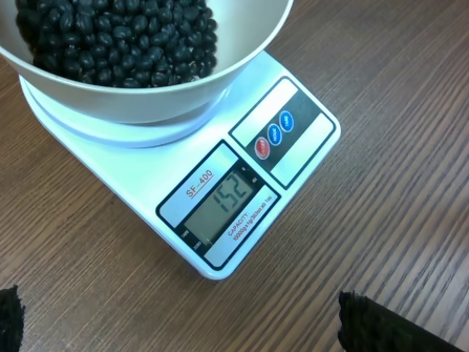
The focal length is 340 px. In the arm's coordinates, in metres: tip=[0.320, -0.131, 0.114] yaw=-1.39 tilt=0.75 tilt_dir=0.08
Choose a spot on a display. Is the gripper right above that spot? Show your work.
Display: at (224, 203)
Spot straight below the gripper: (167, 299)
Error right in the picture ≈ 0.034 m
Error up in the picture ≈ 0.060 m
Picture right, in the arm's axes = (cos(yaw), sin(yaw)) = (cos(-1.39), sin(-1.39)) = (0.180, -0.984)
Picture up, in the arm's axes = (-sin(yaw), cos(yaw)) = (0.984, 0.180)
Move = error right × picture right + error up × picture up = 0.034 × (0.180, -0.984) + 0.060 × (0.984, 0.180) = (0.065, -0.023) m
Target = tip + move = (0.320, -0.131) + (0.065, -0.023) = (0.385, -0.154) m
Length of the move = √(0.065² + (-0.023)²) = 0.069 m
Lined up (within 0.02 m)? 0.069 ≥ 0.02, so no
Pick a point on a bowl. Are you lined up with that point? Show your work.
Bowl: at (249, 19)
Spot straight below the gripper: (167, 299)
Error right in the picture ≈ 0.042 m
Error up in the picture ≈ 0.163 m
Picture right, in the arm's axes = (cos(yaw), sin(yaw)) = (cos(-1.39), sin(-1.39)) = (0.180, -0.984)
Picture up, in the arm's axes = (-sin(yaw), cos(yaw)) = (0.984, 0.180)
Move = error right × picture right + error up × picture up = 0.042 × (0.180, -0.984) + 0.163 × (0.984, 0.180) = (0.168, -0.012) m
Target = tip + move = (0.320, -0.131) + (0.168, -0.012) = (0.488, -0.143) m
Length of the move = √(0.168² + (-0.012)²) = 0.168 m
Lined up (within 0.02 m)? 0.168 ≥ 0.02, so no
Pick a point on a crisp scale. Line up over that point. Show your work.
Crisp scale: at (210, 169)
Spot straight below the gripper: (167, 299)
Error right in the picture ≈ 0.025 m
Error up in the picture ≈ 0.081 m
Picture right, in the arm's axes = (cos(yaw), sin(yaw)) = (cos(-1.39), sin(-1.39)) = (0.180, -0.984)
Picture up, in the arm's axes = (-sin(yaw), cos(yaw)) = (0.984, 0.180)
Move = error right × picture right + error up × picture up = 0.025 × (0.180, -0.984) + 0.081 × (0.984, 0.180) = (0.084, -0.010) m
Target = tip + move = (0.320, -0.131) + (0.084, -0.010) = (0.404, -0.141) m
Length of the move = √(0.084² + (-0.010)²) = 0.085 m
Lined up to begin with (within 0.02 m)? 0.085 ≥ 0.02, so no
